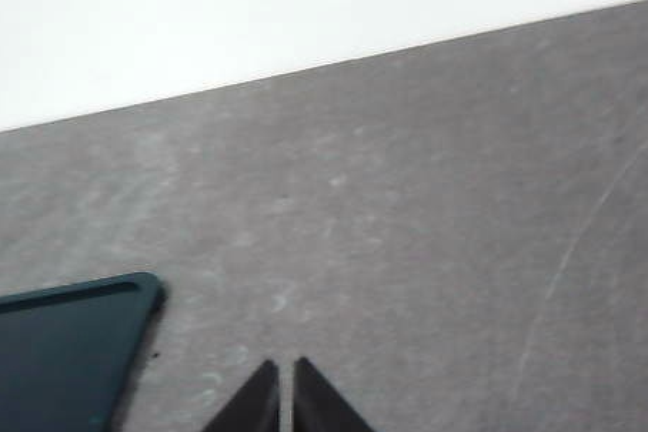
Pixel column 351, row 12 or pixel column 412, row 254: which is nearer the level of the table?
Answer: Pixel column 412, row 254.
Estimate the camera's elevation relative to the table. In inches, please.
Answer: 8.4 in.
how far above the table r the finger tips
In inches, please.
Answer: 5.0 in.
